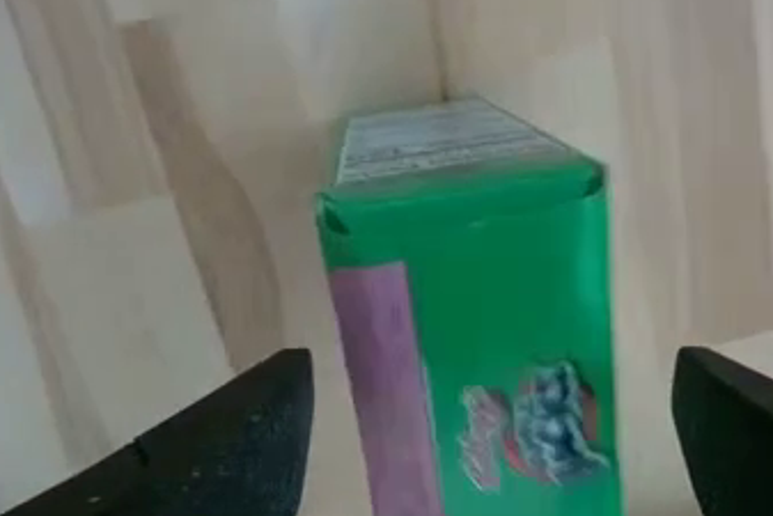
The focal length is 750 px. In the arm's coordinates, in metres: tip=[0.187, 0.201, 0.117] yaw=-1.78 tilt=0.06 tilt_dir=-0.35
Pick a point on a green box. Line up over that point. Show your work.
Green box: at (462, 205)
Going straight down, the gripper lands at: (512, 389)
Offset right in the picture ≈ -0.008 m
Offset up in the picture ≈ 0.028 m
Picture right, in the arm's axes = (cos(yaw), sin(yaw)) = (cos(-1.78), sin(-1.78)) = (-0.208, -0.978)
Picture up, in the arm's axes = (-sin(yaw), cos(yaw)) = (0.978, -0.208)
Move = offset right · picture right + offset up · picture up = -0.008 · (-0.208, -0.978) + 0.028 · (0.978, -0.208) = (0.029, 0.002) m
New position = tip + move = (0.187, 0.201) + (0.029, 0.002) = (0.216, 0.203) m
Length of the move = √(0.029² + 0.002²) = 0.029 m
Already lined up (within 0.02 m)? 0.029 ≥ 0.02, so no
